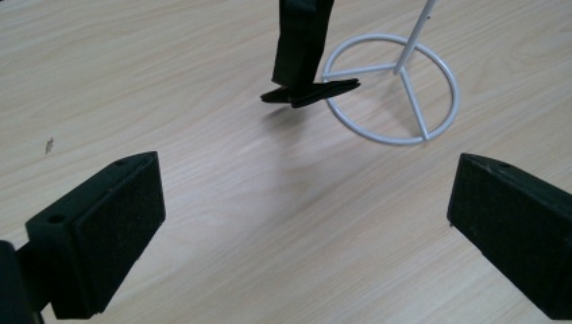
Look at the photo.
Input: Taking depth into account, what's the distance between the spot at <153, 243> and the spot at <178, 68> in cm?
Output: 17.8
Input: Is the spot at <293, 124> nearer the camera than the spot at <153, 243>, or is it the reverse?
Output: spot at <153, 243>
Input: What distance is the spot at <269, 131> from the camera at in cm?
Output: 27.5
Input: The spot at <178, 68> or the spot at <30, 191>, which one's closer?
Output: spot at <30, 191>
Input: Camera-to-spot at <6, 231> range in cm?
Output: 23.2
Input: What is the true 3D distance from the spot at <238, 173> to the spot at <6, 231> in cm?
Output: 18.8
